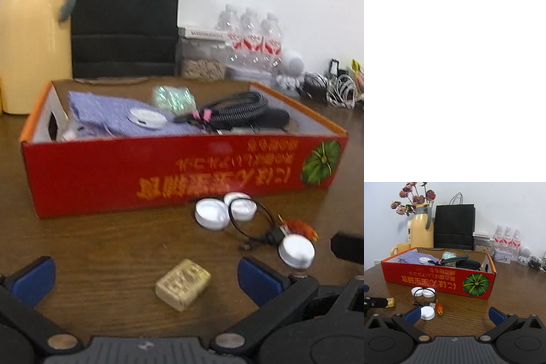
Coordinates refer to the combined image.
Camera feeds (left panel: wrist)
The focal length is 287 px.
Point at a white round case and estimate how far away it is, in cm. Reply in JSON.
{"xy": [146, 118], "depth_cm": 29.3}
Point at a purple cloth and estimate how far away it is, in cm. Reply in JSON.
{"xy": [107, 116], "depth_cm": 26.9}
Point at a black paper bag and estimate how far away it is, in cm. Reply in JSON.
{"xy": [126, 12], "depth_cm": 52.2}
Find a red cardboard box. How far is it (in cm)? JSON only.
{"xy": [180, 171], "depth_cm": 23.3}
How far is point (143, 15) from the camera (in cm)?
52.8
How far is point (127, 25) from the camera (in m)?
0.537
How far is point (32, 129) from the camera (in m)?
0.222
